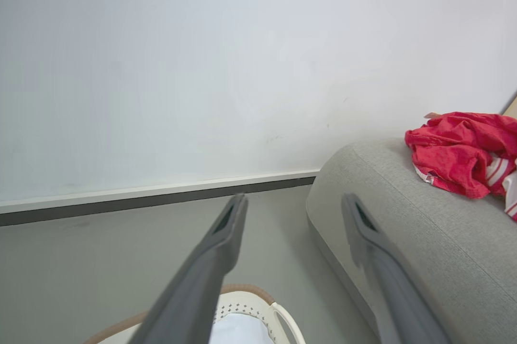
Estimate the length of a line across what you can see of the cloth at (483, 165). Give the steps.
Physical size ≈ 15.7 cm
Edge pixels: (470, 197), (505, 116)
Apparent size = sqrt((505 - 470)^2 + (197 - 116)^2) = 88 px
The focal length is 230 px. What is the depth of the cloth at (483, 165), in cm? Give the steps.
Depth = focal length * physical size / apparent size = 230 * 15.7 / 88 = 41.0 cm
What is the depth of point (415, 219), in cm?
40.1
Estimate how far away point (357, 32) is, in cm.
60.9
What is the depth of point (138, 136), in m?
0.530
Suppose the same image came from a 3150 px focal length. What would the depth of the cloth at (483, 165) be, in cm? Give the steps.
Depth = focal length * physical size / apparent size = 3150 * 15.7 / 88 = 562.0 cm
